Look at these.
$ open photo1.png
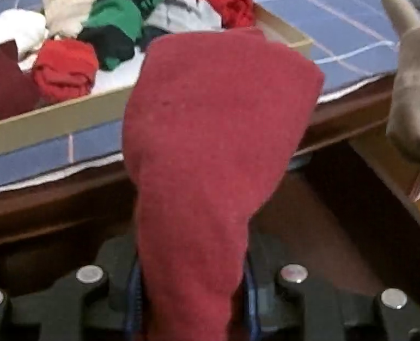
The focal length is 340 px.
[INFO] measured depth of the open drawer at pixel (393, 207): 30.0 cm
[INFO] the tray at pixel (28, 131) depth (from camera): 22.3 cm
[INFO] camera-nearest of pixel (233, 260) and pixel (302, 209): pixel (233, 260)
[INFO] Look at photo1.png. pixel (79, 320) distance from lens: 6.5 cm
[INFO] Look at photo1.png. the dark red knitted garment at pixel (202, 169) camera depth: 8.8 cm
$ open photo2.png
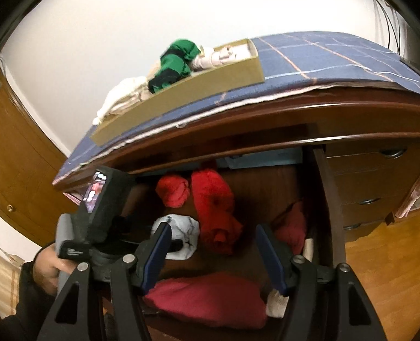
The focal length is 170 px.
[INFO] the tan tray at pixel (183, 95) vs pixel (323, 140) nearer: pixel (323, 140)
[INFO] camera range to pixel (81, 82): 62.4 cm
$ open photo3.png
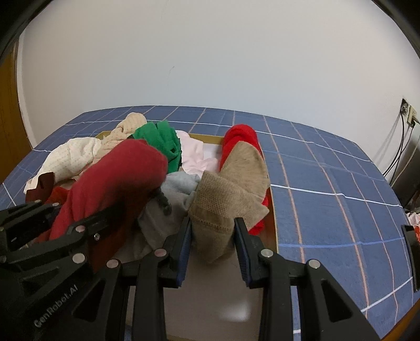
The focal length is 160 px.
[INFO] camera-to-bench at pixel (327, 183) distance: 23.4 cm
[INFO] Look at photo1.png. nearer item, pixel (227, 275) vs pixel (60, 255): pixel (227, 275)
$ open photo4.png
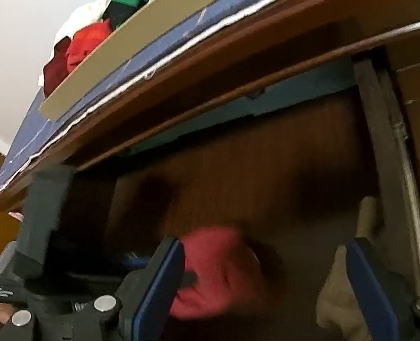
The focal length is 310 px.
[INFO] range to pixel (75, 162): 32.2 cm
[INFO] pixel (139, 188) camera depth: 43.0 cm
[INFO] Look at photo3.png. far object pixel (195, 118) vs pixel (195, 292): pixel (195, 118)
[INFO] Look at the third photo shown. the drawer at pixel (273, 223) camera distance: 15.1 cm
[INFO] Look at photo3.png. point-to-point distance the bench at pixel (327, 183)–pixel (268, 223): 16.7 cm
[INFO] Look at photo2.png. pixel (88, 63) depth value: 53.3 cm
